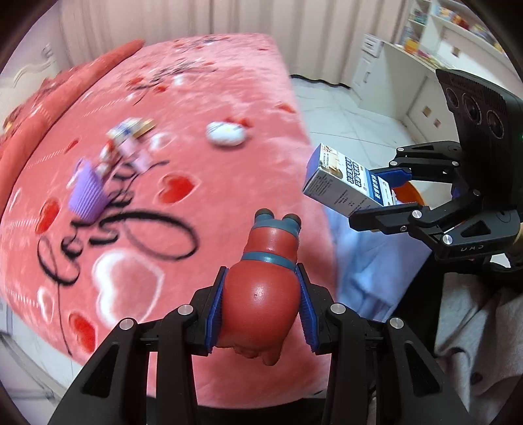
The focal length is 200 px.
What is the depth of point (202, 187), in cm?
25.4
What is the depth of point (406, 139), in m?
1.28
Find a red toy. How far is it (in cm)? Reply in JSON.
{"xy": [265, 294], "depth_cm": 8.5}
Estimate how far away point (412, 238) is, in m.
0.22
